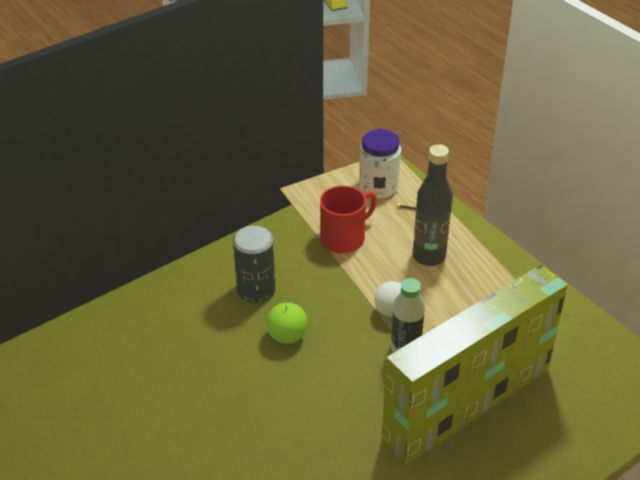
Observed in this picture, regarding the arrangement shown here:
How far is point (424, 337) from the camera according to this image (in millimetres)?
1404

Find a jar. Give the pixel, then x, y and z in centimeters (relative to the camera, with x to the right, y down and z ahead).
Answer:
(380, 163), at (11.0, -13.9, 185.1)

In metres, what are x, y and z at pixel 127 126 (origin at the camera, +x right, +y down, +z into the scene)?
(-0.360, -0.212, 1.907)

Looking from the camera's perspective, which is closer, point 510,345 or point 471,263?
point 510,345

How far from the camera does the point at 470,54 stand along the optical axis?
144.28 inches

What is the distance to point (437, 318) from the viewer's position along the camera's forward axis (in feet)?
5.541

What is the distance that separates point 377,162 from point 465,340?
53.8cm

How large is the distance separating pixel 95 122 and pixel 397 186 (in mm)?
569

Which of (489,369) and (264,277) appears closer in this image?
(489,369)

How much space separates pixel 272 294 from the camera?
1.722m

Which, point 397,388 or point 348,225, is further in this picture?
point 348,225

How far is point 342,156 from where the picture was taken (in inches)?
127.26

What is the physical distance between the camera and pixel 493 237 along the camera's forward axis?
183.5cm

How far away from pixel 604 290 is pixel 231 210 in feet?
2.649

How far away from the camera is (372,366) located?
5.299 feet

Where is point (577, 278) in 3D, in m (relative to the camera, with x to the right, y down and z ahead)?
(0.551, 0.082, 2.182)

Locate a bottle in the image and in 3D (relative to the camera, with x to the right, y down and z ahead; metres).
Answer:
[407,315], at (0.134, 0.116, 1.561)

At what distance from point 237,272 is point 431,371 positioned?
447 mm

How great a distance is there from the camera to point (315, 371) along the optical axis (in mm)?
1608
